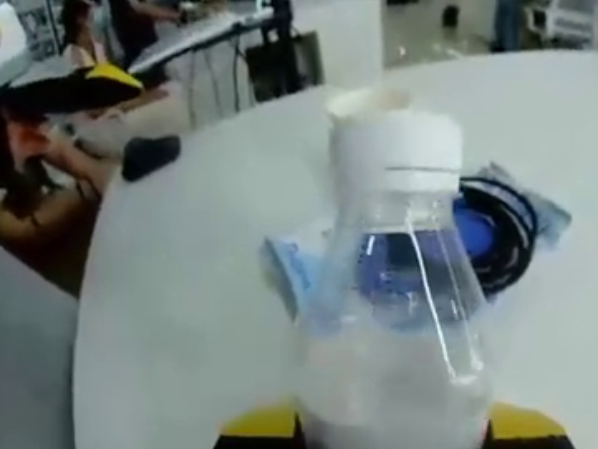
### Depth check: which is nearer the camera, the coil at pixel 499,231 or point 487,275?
Pretty sure it's point 487,275.

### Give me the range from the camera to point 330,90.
Depth: 54.2 cm.

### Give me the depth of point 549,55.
59.1 cm.

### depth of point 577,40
The depth is 178.3 cm.

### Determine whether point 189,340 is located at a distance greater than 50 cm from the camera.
no

